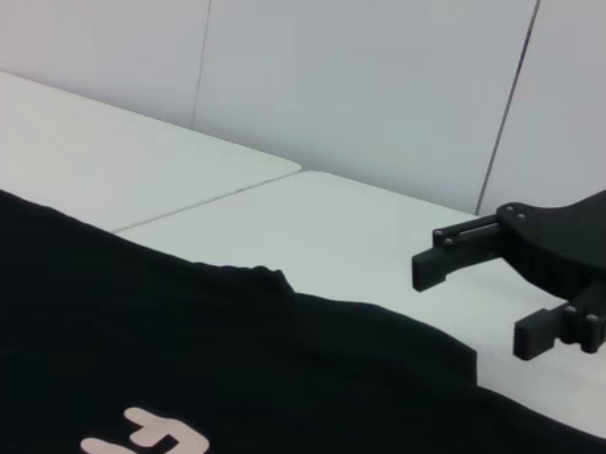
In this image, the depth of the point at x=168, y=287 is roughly 20 inches.
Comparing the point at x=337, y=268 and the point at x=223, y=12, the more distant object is the point at x=223, y=12.
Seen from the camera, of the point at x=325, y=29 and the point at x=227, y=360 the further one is the point at x=325, y=29.
